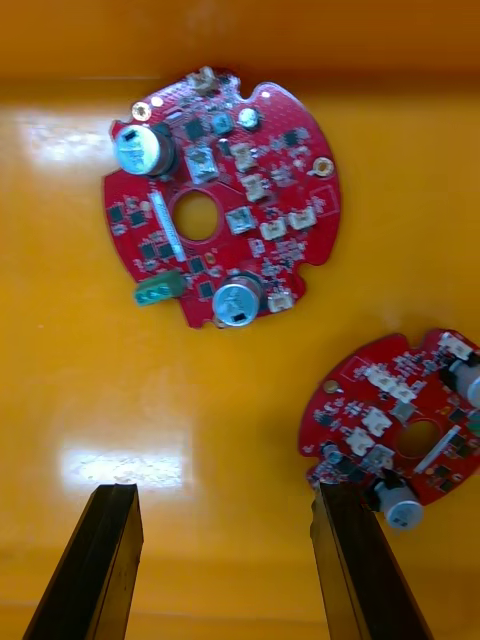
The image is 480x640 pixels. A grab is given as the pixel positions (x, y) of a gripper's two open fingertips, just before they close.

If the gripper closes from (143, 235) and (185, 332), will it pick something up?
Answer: Yes

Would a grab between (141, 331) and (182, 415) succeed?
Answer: No

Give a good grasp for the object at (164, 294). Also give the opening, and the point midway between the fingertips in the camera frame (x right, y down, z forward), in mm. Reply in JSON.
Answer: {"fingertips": [[149, 247], [175, 321]], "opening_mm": 31, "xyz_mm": [-27, -10, 157]}

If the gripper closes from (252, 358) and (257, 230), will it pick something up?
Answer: Yes

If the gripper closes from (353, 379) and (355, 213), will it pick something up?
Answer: No

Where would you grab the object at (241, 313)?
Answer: [[256, 247], [256, 343]]

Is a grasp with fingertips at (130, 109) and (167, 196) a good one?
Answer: Yes

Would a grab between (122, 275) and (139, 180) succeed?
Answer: No

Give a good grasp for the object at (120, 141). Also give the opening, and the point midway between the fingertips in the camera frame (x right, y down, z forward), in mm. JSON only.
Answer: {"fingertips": [[144, 204], [157, 94]], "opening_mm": 38, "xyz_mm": [-29, -58, 142]}

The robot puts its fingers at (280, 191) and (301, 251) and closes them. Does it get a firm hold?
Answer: Yes

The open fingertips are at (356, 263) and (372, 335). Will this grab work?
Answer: No

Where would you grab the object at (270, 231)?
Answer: [[274, 185], [300, 260]]

